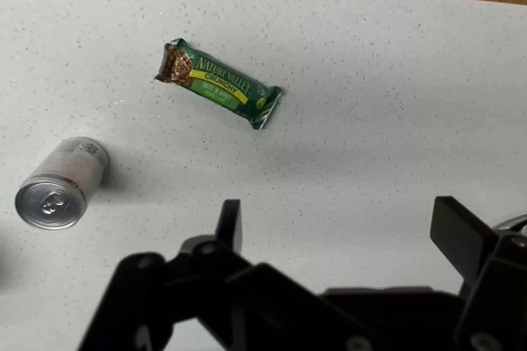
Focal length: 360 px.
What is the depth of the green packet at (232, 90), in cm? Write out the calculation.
True size ≈ 12.8 cm
Edges: (164, 56), (271, 110)
Size in pixels = √((271 - 164)² + (110 - 56)²) = 120 px
Distance from the camera = focal length · true size / size in pixels = 360 · 12.8 / 120 = 38.4 cm
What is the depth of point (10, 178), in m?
0.404
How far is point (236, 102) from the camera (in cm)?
38.5
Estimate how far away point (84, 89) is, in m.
0.376
